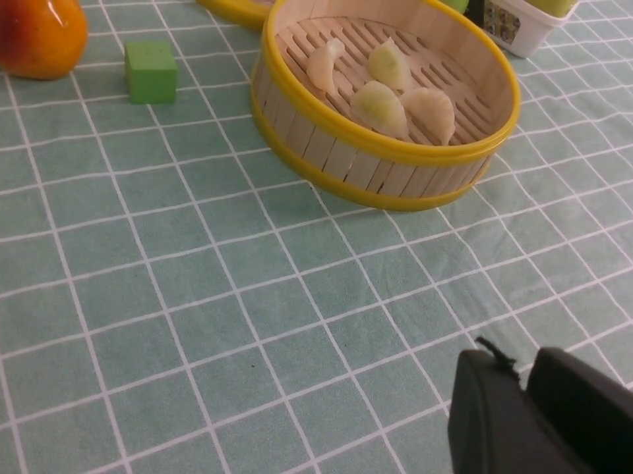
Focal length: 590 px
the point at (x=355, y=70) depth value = 53.6 cm
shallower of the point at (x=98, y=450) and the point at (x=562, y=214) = the point at (x=98, y=450)
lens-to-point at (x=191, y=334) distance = 36.8 cm
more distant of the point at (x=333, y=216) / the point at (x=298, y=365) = the point at (x=333, y=216)
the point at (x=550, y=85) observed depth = 66.1 cm
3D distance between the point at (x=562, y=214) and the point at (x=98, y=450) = 42.2 cm
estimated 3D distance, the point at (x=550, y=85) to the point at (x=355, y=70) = 25.1 cm
